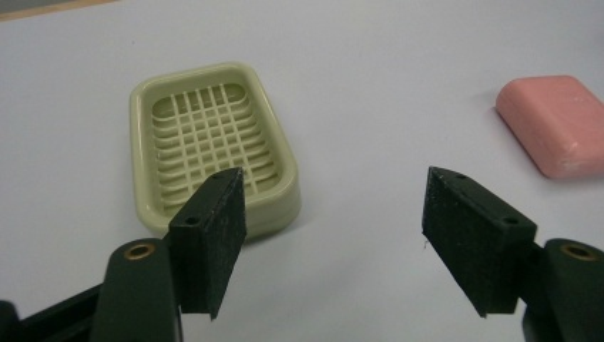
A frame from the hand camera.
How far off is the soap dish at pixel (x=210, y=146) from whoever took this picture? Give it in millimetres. 194 mm
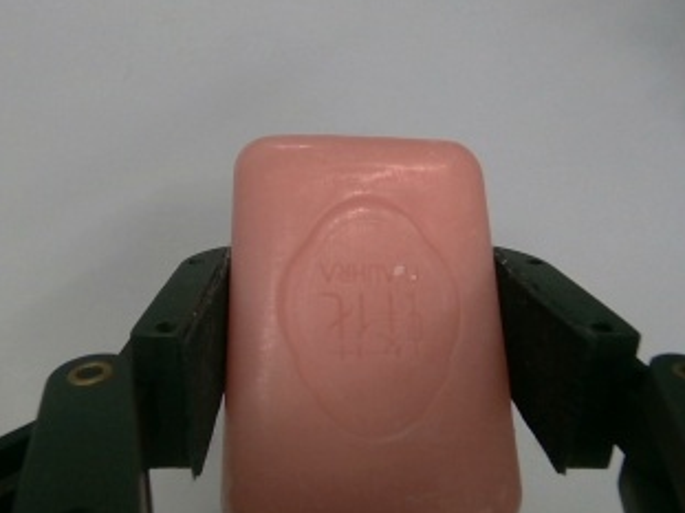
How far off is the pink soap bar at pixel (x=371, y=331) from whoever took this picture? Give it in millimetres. 75 mm
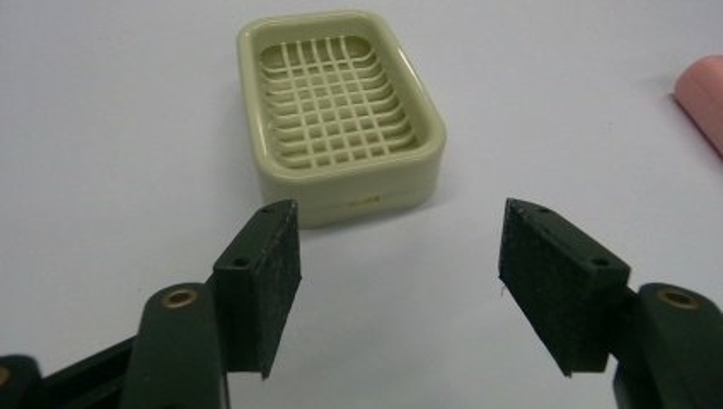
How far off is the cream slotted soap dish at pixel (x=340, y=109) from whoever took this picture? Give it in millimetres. 190 mm
